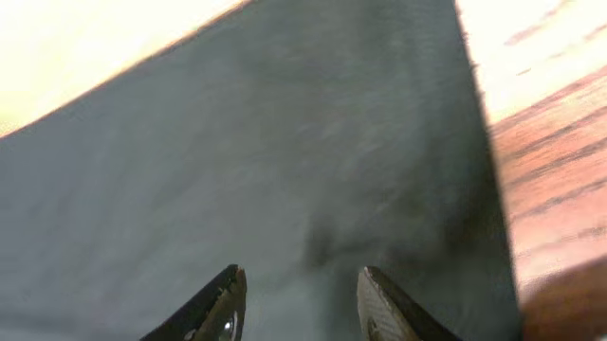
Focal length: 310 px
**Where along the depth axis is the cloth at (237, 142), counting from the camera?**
Approximately 152 mm.

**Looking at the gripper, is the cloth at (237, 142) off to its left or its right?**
Left.

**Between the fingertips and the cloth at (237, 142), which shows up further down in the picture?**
The fingertips.

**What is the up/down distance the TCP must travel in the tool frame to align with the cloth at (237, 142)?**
Up by 20 mm.

